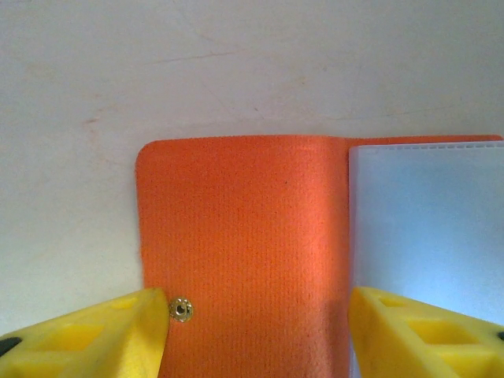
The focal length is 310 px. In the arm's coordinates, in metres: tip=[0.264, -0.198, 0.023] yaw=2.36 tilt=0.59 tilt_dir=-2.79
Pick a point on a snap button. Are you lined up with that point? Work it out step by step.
Snap button: at (182, 309)
Spot straight below the gripper: (254, 300)
Error right in the image ~ -0.022 m
Error up in the image ~ -0.002 m
Image right, in the arm's axes = (cos(yaw), sin(yaw)) = (cos(2.36), sin(2.36)) = (-0.710, 0.704)
Image up, in the arm's axes = (-sin(yaw), cos(yaw)) = (-0.704, -0.710)
Move = error right * image right + error up * image up = -0.022 * (-0.710, 0.704) + (-0.002) * (-0.704, -0.710) = (0.017, -0.014) m
Goal = tip + move = (0.264, -0.198) + (0.017, -0.014) = (0.281, -0.212) m
Distance to move = sqrt(0.017**2 + (-0.014)**2) = 0.022 m
Lined up (within 0.02 m)? 0.022 >= 0.02, so no
